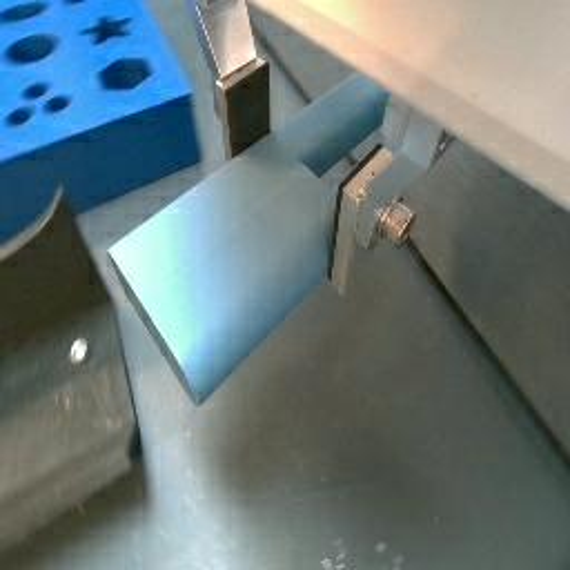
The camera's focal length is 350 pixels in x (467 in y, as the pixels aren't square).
Distance from camera: which is greater, the spot at pixel (21, 230) or the bar @ (223, 290)? -> the spot at pixel (21, 230)
Where in the image do you see any fixture, and how far from the camera (in cm)? -> (59, 401), 19.8 cm
